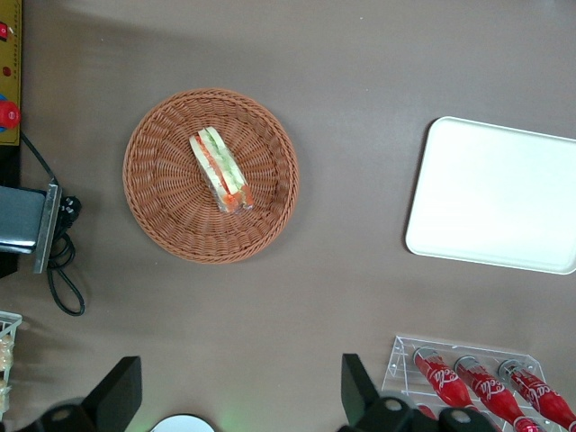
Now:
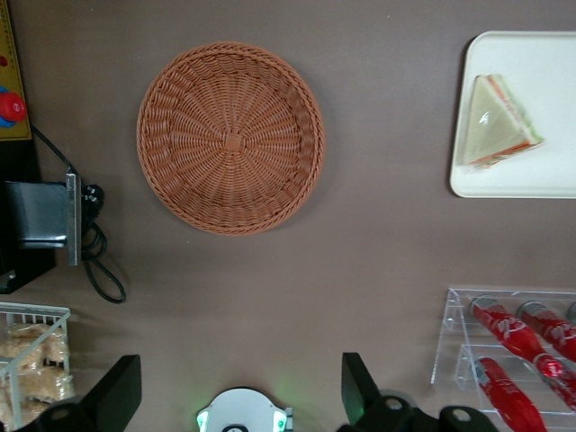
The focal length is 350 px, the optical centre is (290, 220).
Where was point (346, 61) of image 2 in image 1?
[325, 121]
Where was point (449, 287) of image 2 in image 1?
[396, 335]
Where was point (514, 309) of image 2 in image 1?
[452, 362]
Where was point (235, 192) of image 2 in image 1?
[209, 222]
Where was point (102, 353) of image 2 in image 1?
[47, 365]
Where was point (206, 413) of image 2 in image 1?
out of view
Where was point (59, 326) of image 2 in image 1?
[8, 333]
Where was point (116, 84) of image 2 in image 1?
[112, 107]
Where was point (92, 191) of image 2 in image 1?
[70, 202]
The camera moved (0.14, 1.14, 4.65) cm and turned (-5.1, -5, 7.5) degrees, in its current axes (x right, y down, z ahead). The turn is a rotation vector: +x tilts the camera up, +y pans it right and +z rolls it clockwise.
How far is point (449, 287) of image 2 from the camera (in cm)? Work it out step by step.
Match in image 1: (396, 335)
Lens distortion: small
With the camera's turn undone = (396, 335) rotated by (5.1, 5, -7.5) degrees = (440, 288)
Parallax in x = 440 − 449 = -9 px, too small to triangulate
Depth by eye ≈ 66.6 cm
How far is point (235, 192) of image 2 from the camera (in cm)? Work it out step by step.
Match in image 1: (209, 222)
Lens distortion: small
With the camera's turn undone = (209, 222) rotated by (5.1, 5, -7.5) degrees = (239, 200)
Parallax in y = 200 − 192 = 8 px, too small to triangulate
Depth by eye ≈ 60.4 cm
